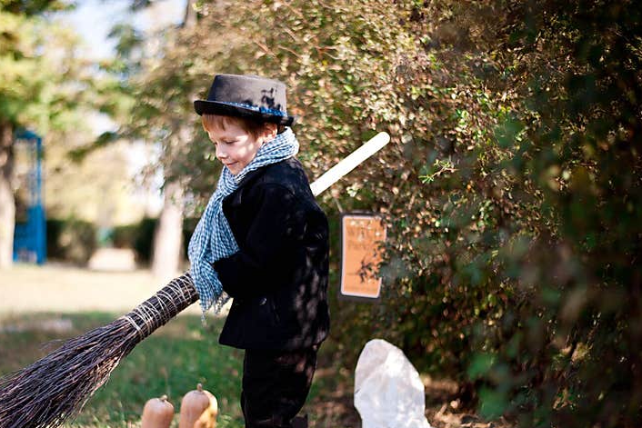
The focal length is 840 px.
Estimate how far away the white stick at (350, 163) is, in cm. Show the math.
Edge pixels: (311, 191), (388, 134)
Actual size ≈ 40.9 cm
Size in pixels = √((388 − 311)² + (191 − 134)²) = 96 px
Distance from the camera = focal length × actual size / size in pixels = 840 × 40.9 / 96 = 357.9 cm
